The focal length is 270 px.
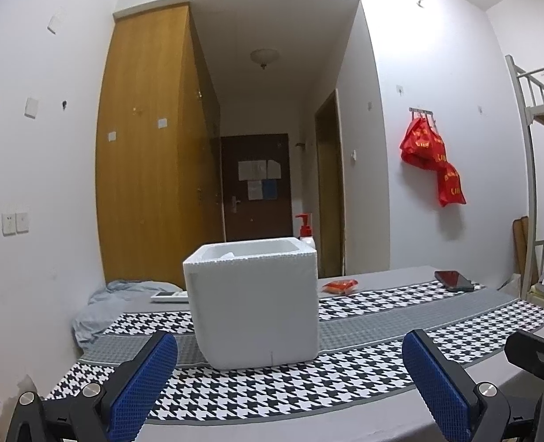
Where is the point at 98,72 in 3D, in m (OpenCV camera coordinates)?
(-1.190, -1.056, 1.379)

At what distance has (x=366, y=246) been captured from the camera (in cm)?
194.9

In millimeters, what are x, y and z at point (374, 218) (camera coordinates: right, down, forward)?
(706, -28, 1796)

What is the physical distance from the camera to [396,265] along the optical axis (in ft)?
5.178

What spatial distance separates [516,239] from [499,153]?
0.757 meters

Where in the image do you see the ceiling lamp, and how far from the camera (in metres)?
(266, 55), 2.490 metres

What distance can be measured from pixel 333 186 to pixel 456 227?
162.2 centimetres

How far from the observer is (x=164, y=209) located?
5.115 feet

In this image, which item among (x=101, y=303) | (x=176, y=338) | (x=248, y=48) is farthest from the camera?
(x=248, y=48)

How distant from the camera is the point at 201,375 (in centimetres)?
32.7

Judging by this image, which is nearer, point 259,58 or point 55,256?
point 55,256

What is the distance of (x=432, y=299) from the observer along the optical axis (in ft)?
1.722

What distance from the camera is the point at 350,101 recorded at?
2.021 meters

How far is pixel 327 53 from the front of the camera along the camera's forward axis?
2.438 meters

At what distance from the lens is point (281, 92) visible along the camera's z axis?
12.030 ft

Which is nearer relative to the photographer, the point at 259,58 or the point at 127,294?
the point at 127,294

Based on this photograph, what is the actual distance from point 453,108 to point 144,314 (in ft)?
7.185

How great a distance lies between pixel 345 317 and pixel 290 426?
0.299 m
